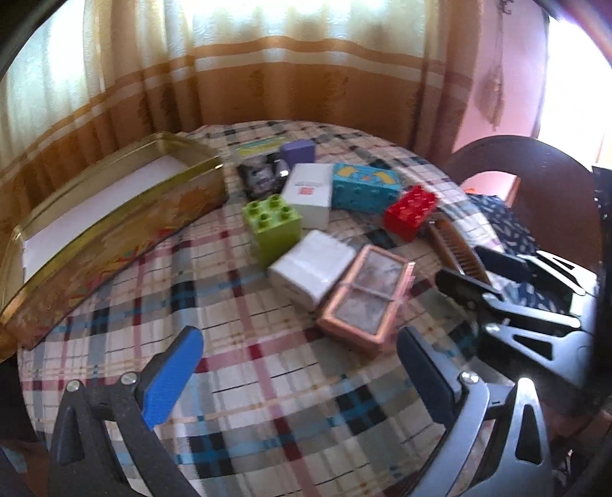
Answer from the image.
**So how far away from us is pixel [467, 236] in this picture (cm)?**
18.4 cm

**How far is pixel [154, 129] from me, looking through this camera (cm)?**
46.5 cm

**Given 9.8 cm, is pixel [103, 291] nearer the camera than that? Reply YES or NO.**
NO

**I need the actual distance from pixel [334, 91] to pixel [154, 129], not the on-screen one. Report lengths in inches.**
18.4 in

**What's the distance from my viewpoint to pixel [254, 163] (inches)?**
8.6 in

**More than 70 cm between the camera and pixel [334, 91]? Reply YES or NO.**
NO

